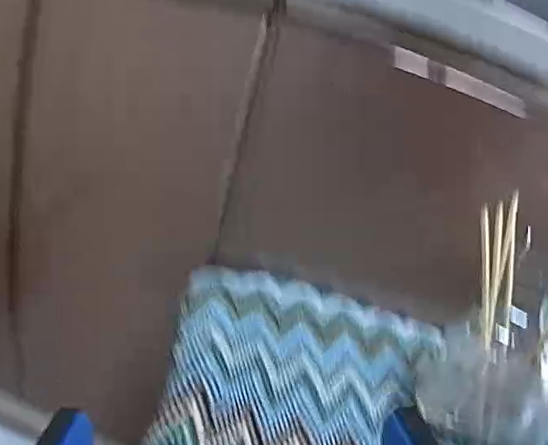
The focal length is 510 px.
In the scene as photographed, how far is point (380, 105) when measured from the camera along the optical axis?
463mm

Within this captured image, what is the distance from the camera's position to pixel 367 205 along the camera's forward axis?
50.4 centimetres

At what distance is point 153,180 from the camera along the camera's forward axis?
1.747 ft

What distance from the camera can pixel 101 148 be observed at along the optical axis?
0.527 m

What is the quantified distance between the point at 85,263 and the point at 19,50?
10.63 inches

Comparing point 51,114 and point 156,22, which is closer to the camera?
point 156,22

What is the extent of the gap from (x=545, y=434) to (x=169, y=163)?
45.4 centimetres

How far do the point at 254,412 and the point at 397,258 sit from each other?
239mm

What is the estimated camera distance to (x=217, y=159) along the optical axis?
0.512 m

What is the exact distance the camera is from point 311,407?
0.385 metres

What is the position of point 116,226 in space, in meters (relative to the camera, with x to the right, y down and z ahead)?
(-0.180, 0.003, 0.562)

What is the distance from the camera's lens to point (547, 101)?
0.428 meters

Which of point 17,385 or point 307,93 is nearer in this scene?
point 307,93

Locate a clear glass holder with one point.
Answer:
[493, 384]

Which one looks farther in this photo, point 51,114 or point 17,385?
point 17,385

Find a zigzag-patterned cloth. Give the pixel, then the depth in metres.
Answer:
(294, 433), 0.357 metres

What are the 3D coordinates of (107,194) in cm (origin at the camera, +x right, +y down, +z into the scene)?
(-18.5, -3.4, 54.7)

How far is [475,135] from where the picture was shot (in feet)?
1.495

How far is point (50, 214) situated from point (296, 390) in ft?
1.206
